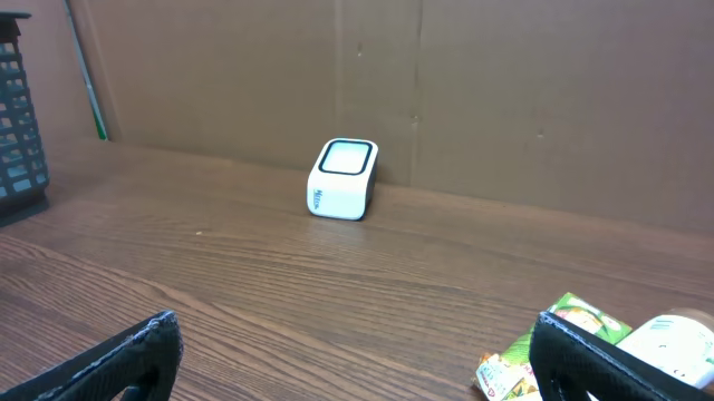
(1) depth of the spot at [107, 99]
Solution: That's 91.2 centimetres.
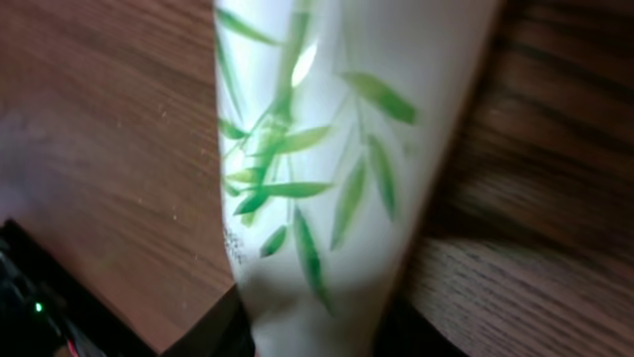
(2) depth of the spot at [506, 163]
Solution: That's 8.3 centimetres.
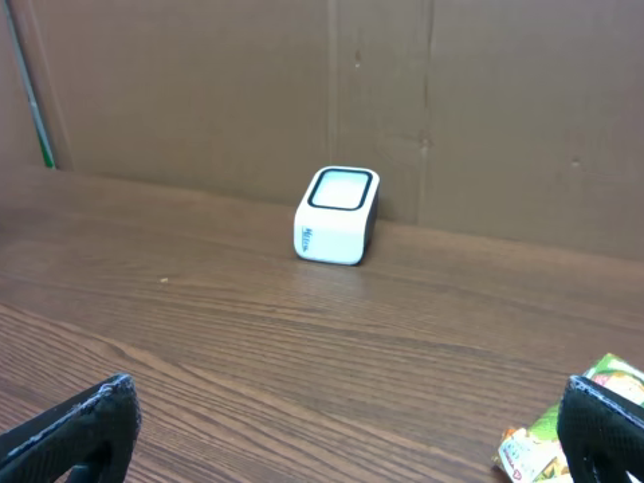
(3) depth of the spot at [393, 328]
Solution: That's 42.1 centimetres.
